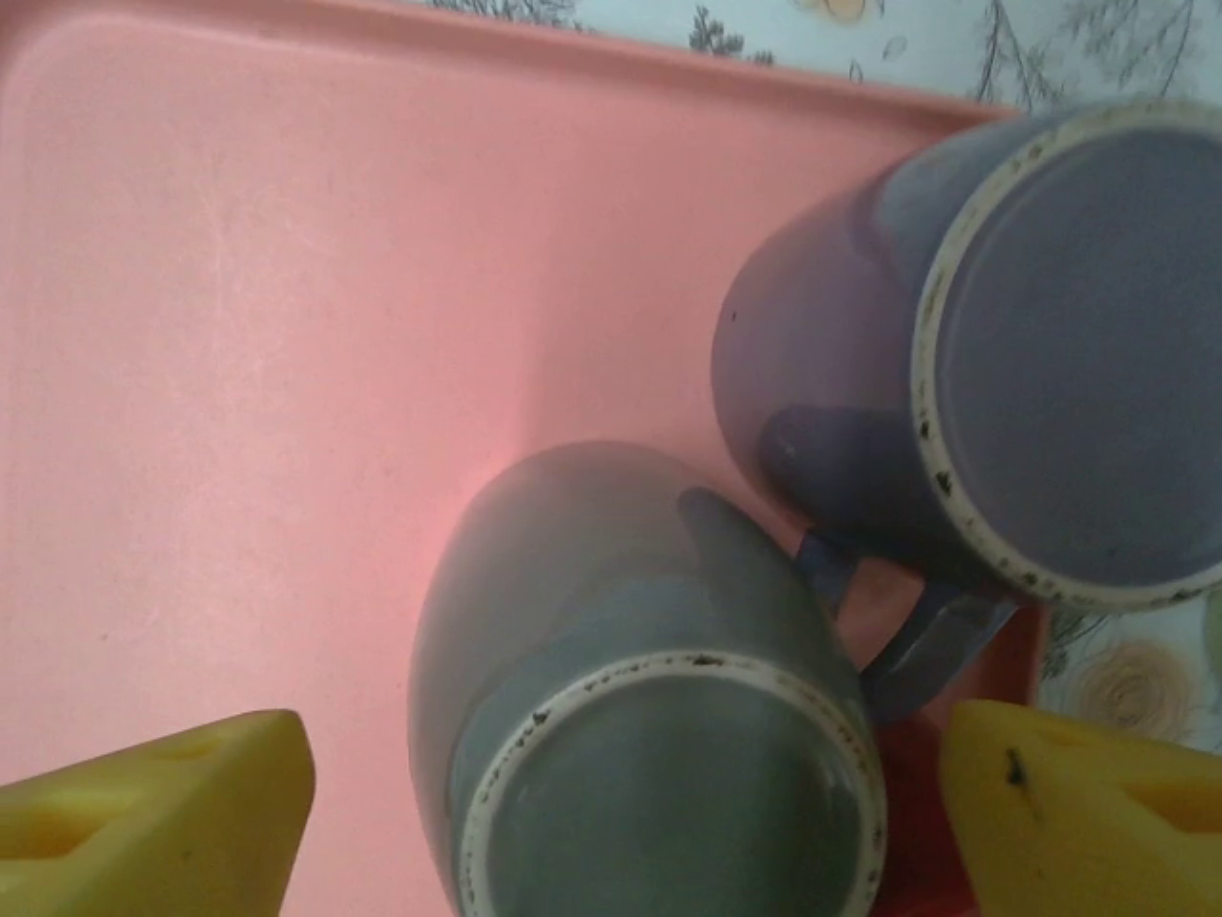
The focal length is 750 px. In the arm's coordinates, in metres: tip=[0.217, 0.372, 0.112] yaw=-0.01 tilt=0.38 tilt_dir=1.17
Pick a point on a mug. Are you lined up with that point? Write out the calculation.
Mug: pixel (969, 354)
Where the gripper would land: (626, 742)
Offset right in the picture ≈ 0.050 m
Offset up in the picture ≈ 0.048 m
Picture right, in the arm's axes = (cos(yaw), sin(yaw)) = (cos(-0.01), sin(-0.01)) = (1.000, -0.010)
Picture up, in the arm's axes = (-sin(yaw), cos(yaw)) = (0.010, 1.000)
Move = offset right × picture right + offset up × picture up = 0.050 × (1.000, -0.010) + 0.048 × (0.010, 1.000) = (0.050, 0.048) m
Target = tip + move = (0.217, 0.372) + (0.050, 0.048) = (0.267, 0.420) m
Distance to move = √(0.050² + 0.048²) = 0.069 m
Lined up (within 0.02 m)? 0.069 ≥ 0.02, so no
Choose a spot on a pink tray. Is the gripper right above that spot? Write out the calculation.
Pink tray: pixel (346, 256)
Where the gripper would land: (626, 742)
Offset right in the picture ≈ -0.049 m
Offset up in the picture ≈ 0.076 m
Picture right, in the arm's axes = (cos(yaw), sin(yaw)) = (cos(-0.01), sin(-0.01)) = (1.000, -0.010)
Picture up, in the arm's axes = (-sin(yaw), cos(yaw)) = (0.010, 1.000)
Move = offset right × picture right + offset up × picture up = -0.049 × (1.000, -0.010) + 0.076 × (0.010, 1.000) = (-0.048, 0.076) m
Target = tip + move = (0.217, 0.372) + (-0.048, 0.076) = (0.169, 0.448) m
Distance to move = √((-0.048)² + 0.076²) = 0.090 m
Lined up (within 0.02 m)? 0.090 ≥ 0.02, so no
